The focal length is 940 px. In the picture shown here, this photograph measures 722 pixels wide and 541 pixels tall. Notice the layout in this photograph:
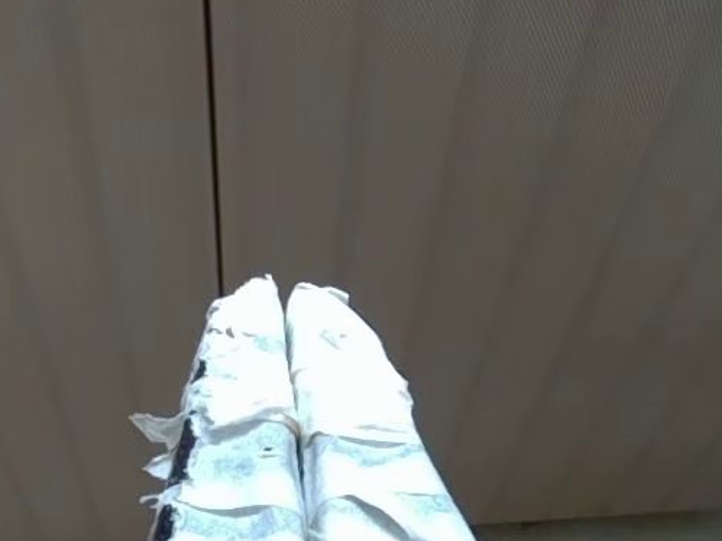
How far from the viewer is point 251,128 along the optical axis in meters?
0.39

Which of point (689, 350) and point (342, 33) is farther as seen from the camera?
point (689, 350)

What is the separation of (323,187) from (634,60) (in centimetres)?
13.1

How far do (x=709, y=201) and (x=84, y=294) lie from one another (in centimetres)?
29.6

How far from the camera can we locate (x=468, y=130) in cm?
41.0

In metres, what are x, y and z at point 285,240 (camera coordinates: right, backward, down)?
(-0.037, -0.444, -0.013)

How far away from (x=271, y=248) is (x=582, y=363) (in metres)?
0.22

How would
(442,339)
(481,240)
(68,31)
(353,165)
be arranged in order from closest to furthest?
(68,31), (353,165), (481,240), (442,339)

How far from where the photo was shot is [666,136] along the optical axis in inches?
16.96

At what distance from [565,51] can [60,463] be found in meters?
0.38

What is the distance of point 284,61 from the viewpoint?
366 millimetres

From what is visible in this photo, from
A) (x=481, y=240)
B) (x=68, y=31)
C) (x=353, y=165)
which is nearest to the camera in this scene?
(x=68, y=31)

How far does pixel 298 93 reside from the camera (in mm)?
378

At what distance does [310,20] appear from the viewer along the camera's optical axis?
35.5 cm

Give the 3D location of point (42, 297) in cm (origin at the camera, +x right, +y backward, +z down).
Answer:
(-15.7, -44.6, 1.2)

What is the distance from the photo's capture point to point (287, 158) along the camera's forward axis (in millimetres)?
404

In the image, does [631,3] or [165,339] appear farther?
[165,339]

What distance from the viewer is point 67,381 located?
1.650 feet

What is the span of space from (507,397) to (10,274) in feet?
1.00

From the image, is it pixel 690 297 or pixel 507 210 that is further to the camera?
pixel 690 297

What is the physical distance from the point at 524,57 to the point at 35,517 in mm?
448

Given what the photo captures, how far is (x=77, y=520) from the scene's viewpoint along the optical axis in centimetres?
63.2

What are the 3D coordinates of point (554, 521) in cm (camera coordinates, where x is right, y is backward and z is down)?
(15.4, -78.0, 20.5)
